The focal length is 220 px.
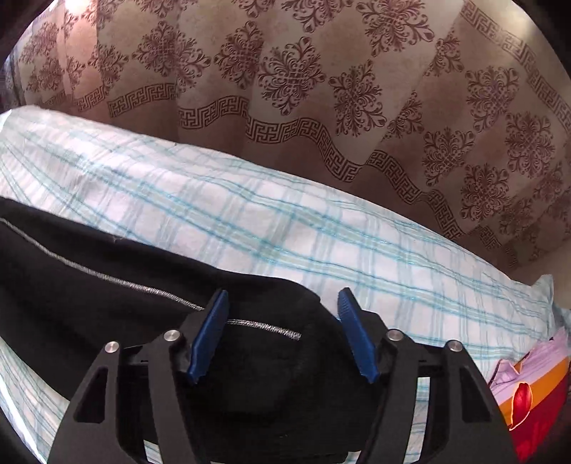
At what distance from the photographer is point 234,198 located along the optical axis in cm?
14.4

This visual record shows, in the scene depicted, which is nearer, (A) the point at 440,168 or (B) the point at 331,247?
(B) the point at 331,247

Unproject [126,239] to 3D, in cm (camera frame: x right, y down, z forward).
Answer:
(-9.9, 0.2, 11.4)

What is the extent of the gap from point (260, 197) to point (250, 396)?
124 mm

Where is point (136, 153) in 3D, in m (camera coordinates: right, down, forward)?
(-0.132, -0.074, 0.156)

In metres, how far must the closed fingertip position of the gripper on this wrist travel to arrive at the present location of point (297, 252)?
0.03

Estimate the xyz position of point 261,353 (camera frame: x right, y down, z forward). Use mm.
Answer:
(-11, 59, 98)

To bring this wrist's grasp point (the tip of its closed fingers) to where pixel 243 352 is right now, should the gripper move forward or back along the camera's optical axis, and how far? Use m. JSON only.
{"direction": "back", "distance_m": 0.032}

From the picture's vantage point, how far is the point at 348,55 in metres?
0.23

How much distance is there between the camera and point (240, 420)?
0.239ft

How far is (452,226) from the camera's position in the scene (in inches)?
14.74

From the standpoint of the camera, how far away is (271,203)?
0.15 m

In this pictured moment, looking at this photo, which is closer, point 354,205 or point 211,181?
point 211,181

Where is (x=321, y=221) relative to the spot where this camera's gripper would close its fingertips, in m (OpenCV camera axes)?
(0.026, -0.047, 0.023)

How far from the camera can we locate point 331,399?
0.08m

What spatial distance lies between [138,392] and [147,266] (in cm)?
7.8

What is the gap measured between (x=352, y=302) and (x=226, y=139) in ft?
1.41

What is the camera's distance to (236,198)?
14.5cm

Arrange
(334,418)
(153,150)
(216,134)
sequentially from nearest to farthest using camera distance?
1. (334,418)
2. (153,150)
3. (216,134)

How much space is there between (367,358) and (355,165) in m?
0.35

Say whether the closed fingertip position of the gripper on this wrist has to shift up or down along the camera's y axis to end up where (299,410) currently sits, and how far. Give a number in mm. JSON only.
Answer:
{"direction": "down", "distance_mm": 44}

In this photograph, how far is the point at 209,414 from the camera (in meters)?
0.07

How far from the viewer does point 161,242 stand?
12.1cm

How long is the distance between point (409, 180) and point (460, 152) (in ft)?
0.42

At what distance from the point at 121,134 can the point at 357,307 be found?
0.888 ft

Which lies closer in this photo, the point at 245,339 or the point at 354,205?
the point at 245,339

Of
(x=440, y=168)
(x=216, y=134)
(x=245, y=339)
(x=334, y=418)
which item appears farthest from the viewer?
(x=216, y=134)
